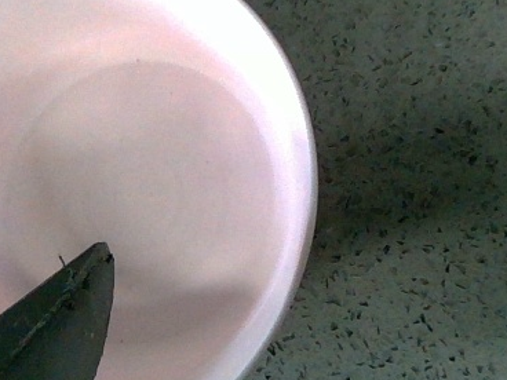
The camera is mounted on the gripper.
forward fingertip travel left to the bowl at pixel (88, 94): 77 mm
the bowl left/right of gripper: Left
